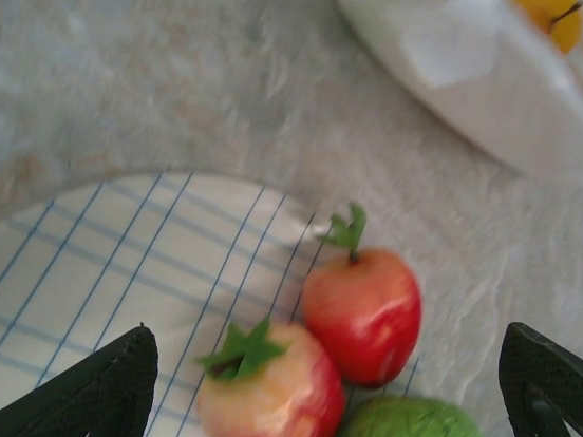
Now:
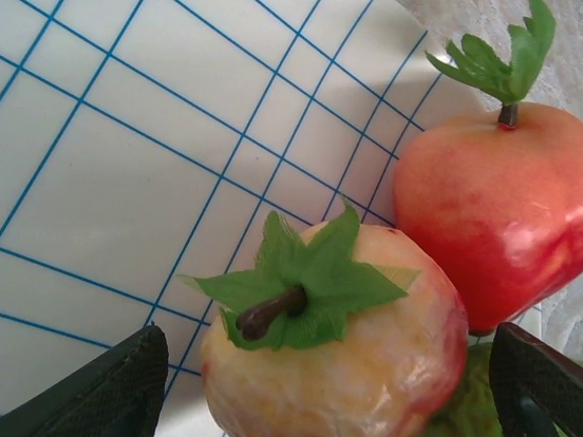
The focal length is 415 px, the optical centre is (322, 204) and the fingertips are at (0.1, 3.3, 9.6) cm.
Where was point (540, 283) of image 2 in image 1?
[378, 346]
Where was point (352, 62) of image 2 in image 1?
[275, 234]
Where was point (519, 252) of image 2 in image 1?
[357, 330]
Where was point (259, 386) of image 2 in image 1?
[223, 403]
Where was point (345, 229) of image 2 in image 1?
[263, 326]
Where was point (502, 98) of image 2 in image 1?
[347, 250]
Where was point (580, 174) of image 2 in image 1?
[387, 283]
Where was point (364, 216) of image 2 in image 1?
[290, 321]
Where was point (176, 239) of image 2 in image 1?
[183, 340]
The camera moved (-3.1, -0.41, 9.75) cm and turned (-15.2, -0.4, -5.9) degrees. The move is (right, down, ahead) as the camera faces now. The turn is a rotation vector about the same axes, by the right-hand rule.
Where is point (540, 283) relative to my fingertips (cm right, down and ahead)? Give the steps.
Match in image 1: (378, 346)
Lens distortion: small
Corrected for the turn = (378, 346) rotated by (15.2, 0.4, 5.9) degrees = (369, 236)
Shift in x = 369 - 540 = -171 px
Pixels from centre = 369 - 322 = 47 px
Depth = (focal length × move right - pixels from centre × move ahead) / shift = (415 × (-3.1) - 47 × 9.75) / (-171) = (-1286.5 - 458.25) / (-171) = -1744.75 / (-171) = 10.2 cm
Right of the camera = (x - centre x) × depth / focal length = (540 - 322) × 10.2 / 415 = 5.4 cm
Down from the camera = (y - centre y) × depth / focal length = (283 - 204) × 10.2 / 415 = 1.9 cm
From the fingertips = (right, down, depth) - fingertips = (5.4, 1.9, 10.2) - (0.1, 3.3, 9.6) = (5.3, -1.4, 0.6) cm
Between the fingers? no
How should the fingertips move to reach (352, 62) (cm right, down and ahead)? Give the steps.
Match in image 1: (275, 234)
Lens distortion: small
Corrected for the turn = (275, 234) rotated by (15.2, 0.4, 5.9) degrees = (280, 118)
Shift in x = 280 - 352 = -72 px
Pixels from centre = 280 - 322 = -42 px
Depth = (focal length × move right - pixels from centre × move ahead) / shift = (415 × (-3.1) - (-42) × 9.75) / (-72) = (-1286.5 - (-409.5)) / (-72) = -877 / (-72) = 12.2 cm
Right of the camera = (x - centre x) × depth / focal length = (352 - 322) × 12.2 / 415 = 0.9 cm
Down from the camera = (y - centre y) × depth / focal length = (62 - 204) × 12.2 / 415 = -4.2 cm
From the fingertips = (right, down, depth) - fingertips = (0.9, -4.2, 12.2) - (0.1, 3.3, 9.6) = (0.8, -7.5, 2.6) cm
Between the fingers? no
